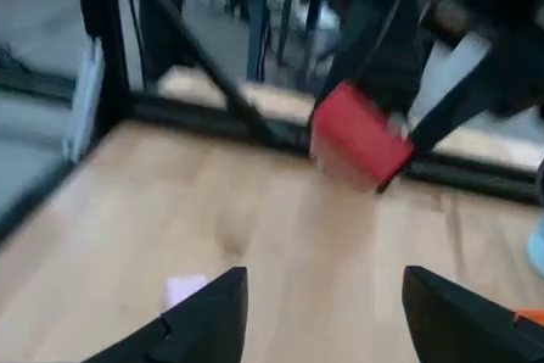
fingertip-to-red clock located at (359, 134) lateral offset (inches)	0.5 to the right
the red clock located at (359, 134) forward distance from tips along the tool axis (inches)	1.8
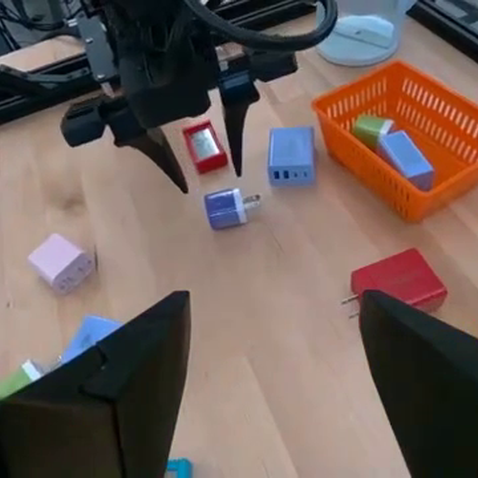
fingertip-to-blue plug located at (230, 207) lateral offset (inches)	0.8 to the left
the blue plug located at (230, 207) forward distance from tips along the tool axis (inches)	11.2
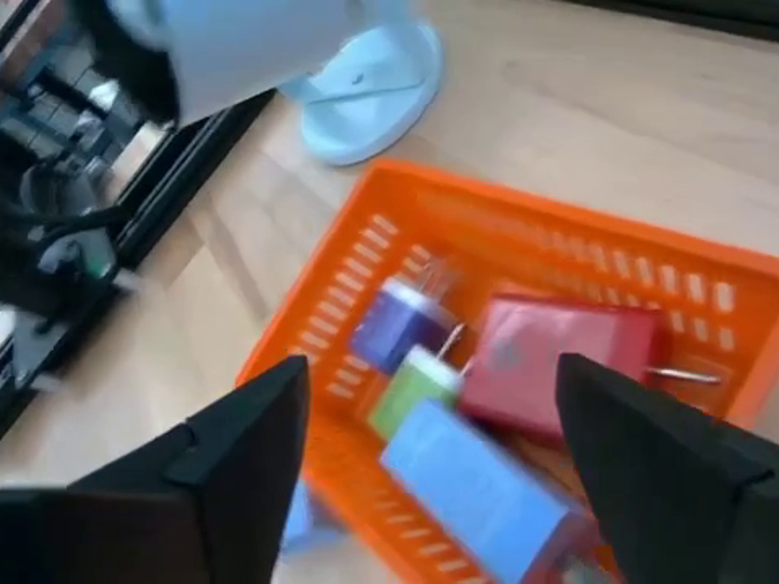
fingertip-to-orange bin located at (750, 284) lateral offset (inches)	3.0 to the right
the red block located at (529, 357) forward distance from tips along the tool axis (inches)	2.3
